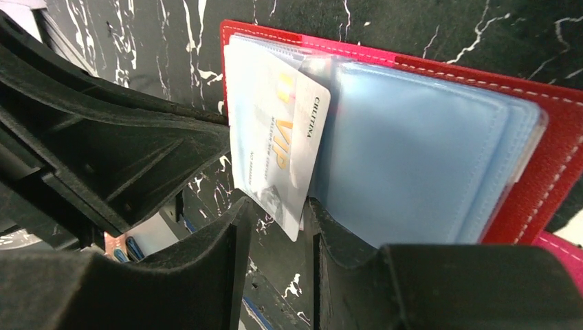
quick check: the red card holder at [537, 195] left or right of the tool tip right
please estimate depth for the red card holder at [537, 195]
(in millimeters) Just the number. 88
